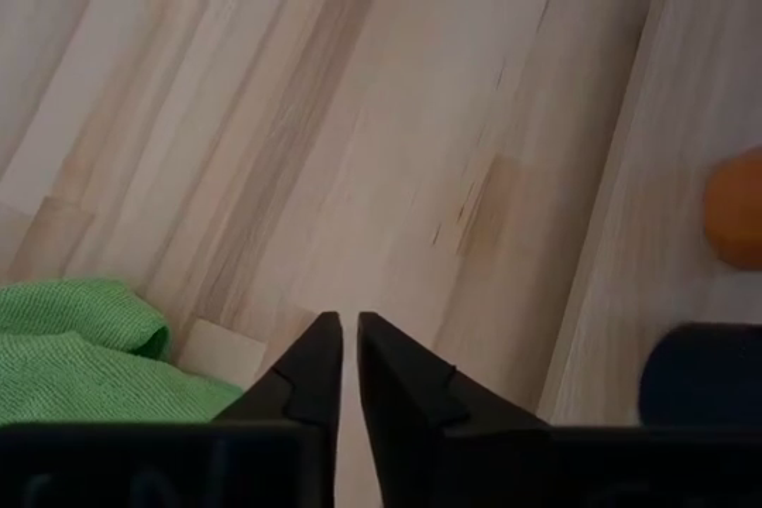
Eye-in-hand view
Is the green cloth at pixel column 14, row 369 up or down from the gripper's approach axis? Down.
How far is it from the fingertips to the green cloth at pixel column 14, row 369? Roughly 15.2 centimetres.
